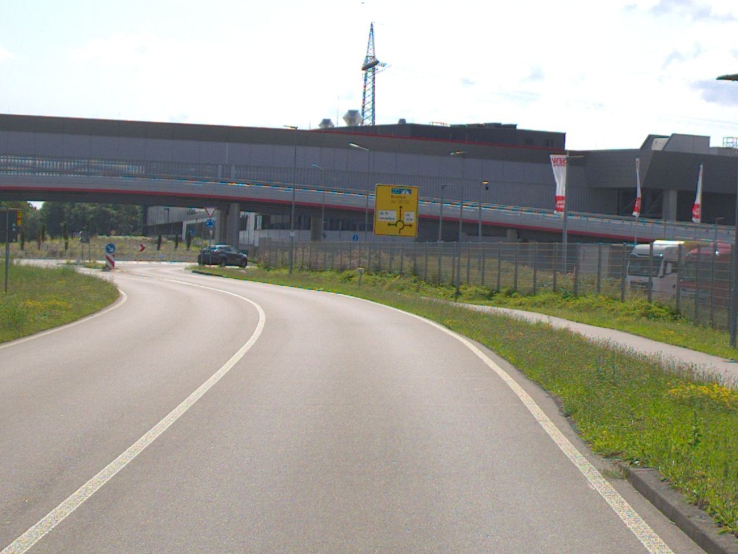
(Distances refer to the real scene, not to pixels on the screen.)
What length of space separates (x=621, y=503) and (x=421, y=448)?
3.84 metres

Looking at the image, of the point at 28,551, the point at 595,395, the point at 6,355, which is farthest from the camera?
the point at 6,355

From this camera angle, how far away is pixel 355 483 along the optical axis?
1492 cm

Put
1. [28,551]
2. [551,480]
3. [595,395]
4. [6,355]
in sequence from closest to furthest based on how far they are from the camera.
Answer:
1. [28,551]
2. [551,480]
3. [595,395]
4. [6,355]

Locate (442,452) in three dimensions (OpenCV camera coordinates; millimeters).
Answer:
(557, 1323, 17147)

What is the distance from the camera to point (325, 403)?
2218 cm

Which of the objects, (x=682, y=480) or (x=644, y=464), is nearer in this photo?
(x=682, y=480)

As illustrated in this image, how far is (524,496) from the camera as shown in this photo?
560 inches

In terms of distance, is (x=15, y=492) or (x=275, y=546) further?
(x=15, y=492)

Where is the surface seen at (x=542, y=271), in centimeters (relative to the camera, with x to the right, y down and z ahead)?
(567, -18, 7424)

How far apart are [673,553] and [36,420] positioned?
9.09 m

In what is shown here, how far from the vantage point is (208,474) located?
1537 cm

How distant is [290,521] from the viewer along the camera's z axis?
12825 mm

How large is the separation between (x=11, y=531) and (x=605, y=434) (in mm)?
7738

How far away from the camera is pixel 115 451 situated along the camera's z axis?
16.8 metres

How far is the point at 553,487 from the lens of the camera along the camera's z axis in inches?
585

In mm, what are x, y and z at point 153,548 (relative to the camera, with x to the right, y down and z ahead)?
(-1095, 1367, 11540)

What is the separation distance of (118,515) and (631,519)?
9.64 ft

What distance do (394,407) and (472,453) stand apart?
16.0 feet

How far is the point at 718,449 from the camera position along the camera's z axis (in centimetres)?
1648

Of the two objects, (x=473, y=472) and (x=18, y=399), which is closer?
(x=473, y=472)

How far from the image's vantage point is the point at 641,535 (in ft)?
40.7

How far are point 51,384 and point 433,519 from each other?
1222 centimetres
